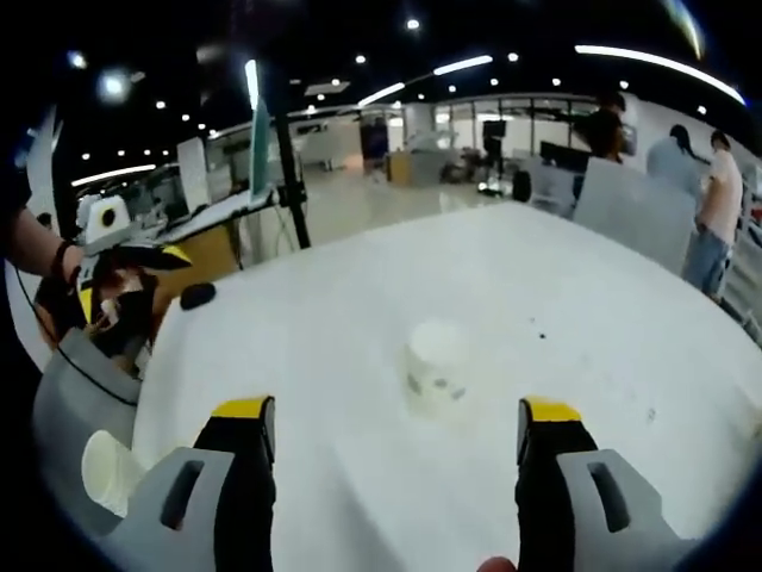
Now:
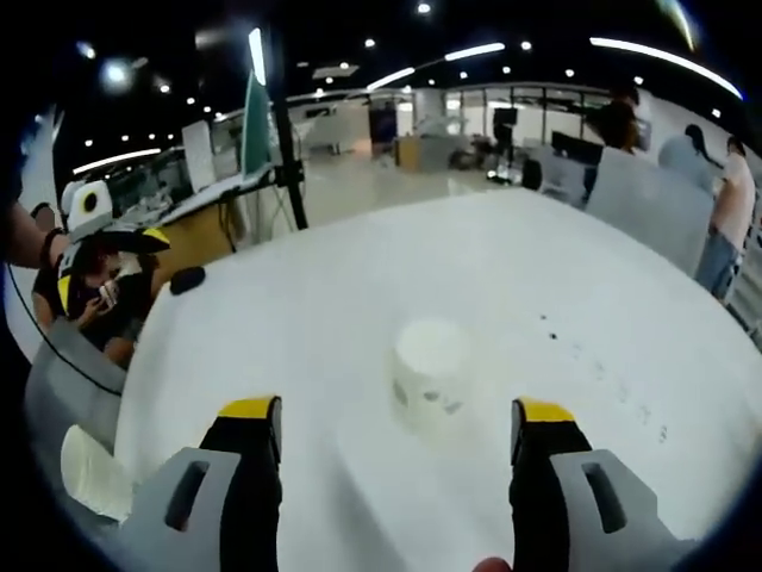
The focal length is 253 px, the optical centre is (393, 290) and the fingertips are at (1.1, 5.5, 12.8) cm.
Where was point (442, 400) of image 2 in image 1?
[446, 401]
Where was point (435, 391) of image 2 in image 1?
[441, 390]
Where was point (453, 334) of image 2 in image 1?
[451, 338]
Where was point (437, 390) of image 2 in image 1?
[442, 389]
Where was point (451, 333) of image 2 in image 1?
[450, 337]
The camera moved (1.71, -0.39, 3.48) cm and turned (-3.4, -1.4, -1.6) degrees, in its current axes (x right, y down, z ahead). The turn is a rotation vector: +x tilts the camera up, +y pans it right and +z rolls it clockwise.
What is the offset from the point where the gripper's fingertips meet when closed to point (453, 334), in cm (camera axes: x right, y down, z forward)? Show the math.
In image 1: (451, 338)
Lens distortion: small
Without the rotation = (451, 338) rotated by (3.4, 1.4, 1.6) degrees = (456, 325)
Shift in y = 325 - 334 = -9 px, too small to triangulate
Depth ≈ 17.4 cm
Right of the camera = (x - centre x) * depth / focal length = (453 - 393) * 17.4 / 253 = 4.1 cm
Down from the camera = (y - centre y) * depth / focal length = (334 - 290) * 17.4 / 253 = 3.0 cm
Offset = (right, down, depth) - fingertips = (4.1, 3.0, 17.4) - (1.1, 5.5, 12.8) = (3.0, -2.5, 4.6) cm
Is that point where the fingertips would close? no
